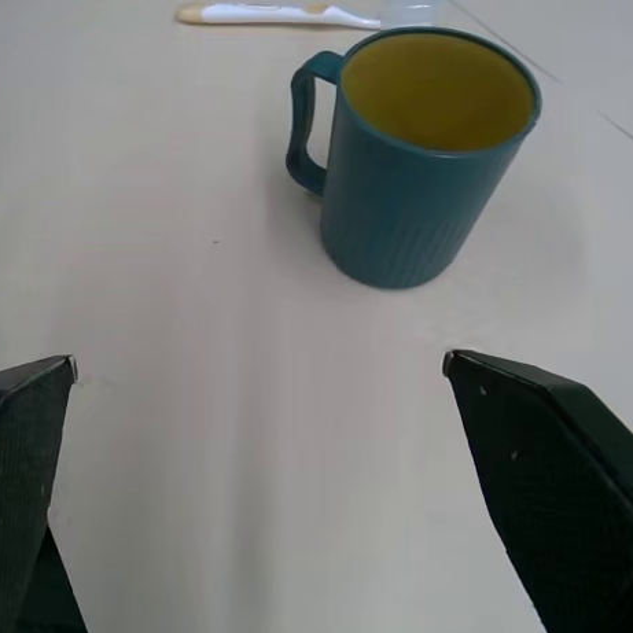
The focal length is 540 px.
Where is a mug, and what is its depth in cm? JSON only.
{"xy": [431, 155], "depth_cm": 20.1}
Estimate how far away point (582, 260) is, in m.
0.281
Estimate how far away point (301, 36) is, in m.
0.386
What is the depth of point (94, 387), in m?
0.248
